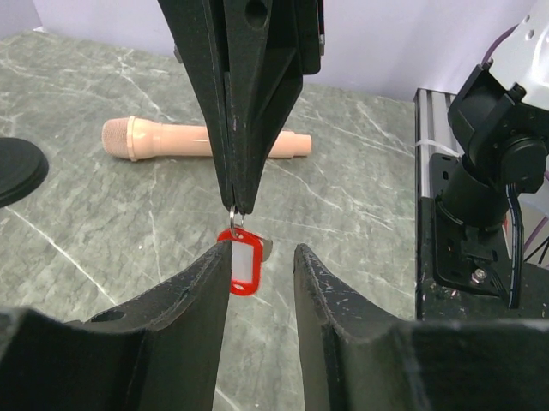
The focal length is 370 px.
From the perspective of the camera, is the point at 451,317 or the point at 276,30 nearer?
the point at 276,30

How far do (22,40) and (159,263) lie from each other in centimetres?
56.3

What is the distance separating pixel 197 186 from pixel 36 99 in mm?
293

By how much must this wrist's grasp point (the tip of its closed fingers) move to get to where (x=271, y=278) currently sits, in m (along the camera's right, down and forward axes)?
(0.003, 0.046, 0.178)

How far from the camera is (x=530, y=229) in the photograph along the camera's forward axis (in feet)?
1.280

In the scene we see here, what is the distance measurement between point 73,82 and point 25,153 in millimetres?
196

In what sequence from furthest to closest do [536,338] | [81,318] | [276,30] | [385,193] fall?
[385,193] > [81,318] > [276,30] > [536,338]

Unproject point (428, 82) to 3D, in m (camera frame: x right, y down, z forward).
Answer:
(0.251, -0.201, 0.601)

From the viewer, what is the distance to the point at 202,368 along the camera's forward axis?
0.308 feet

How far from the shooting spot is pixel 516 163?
0.286 meters

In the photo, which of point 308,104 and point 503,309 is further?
point 308,104

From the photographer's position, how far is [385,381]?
37 millimetres

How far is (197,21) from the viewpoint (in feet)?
0.449

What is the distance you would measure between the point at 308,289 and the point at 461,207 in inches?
12.58

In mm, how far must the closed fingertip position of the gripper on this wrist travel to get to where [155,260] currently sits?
211

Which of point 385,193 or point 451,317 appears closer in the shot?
point 451,317

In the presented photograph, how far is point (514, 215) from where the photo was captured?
10.99 inches

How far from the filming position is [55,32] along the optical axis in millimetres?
705

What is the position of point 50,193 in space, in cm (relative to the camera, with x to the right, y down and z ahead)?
(-23.2, -1.2, 38.1)

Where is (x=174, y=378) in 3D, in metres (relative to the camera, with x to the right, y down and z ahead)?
(-0.018, 0.032, 0.068)

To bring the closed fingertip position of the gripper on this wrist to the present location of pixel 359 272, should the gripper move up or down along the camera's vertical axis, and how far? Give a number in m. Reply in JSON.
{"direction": "down", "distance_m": 0.043}

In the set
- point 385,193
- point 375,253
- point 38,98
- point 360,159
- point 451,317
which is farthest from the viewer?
point 38,98

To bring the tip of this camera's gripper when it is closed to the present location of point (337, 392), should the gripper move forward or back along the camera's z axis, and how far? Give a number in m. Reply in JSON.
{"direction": "back", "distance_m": 0.092}

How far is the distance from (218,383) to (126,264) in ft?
0.441

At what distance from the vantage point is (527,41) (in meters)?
0.264

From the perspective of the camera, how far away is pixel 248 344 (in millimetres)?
283

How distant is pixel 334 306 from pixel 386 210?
334 millimetres
